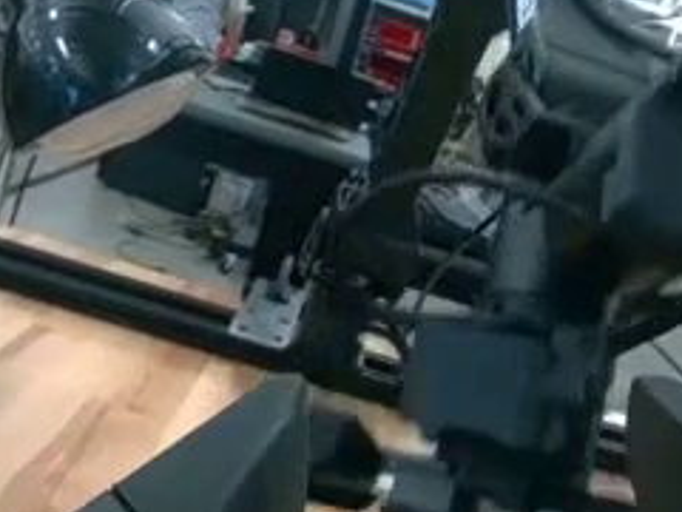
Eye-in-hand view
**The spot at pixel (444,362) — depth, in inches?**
Estimated at 12.7 inches.

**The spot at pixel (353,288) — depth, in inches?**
Estimated at 30.1 inches.

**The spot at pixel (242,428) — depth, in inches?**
Estimated at 3.5 inches.

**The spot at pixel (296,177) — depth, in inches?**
Estimated at 46.7 inches.

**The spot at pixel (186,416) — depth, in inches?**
Estimated at 25.9 inches.

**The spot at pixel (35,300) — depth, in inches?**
Estimated at 31.6 inches.

